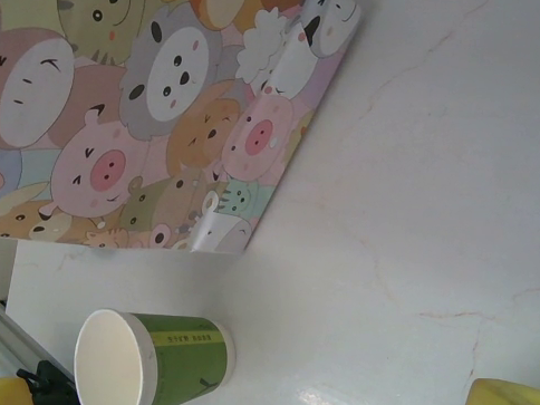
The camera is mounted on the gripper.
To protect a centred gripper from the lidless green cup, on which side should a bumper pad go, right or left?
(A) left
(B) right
(A) left
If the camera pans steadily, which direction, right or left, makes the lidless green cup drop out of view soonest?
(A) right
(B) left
(A) right
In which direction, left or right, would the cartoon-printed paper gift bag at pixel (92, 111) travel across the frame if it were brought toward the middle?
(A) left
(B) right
(B) right
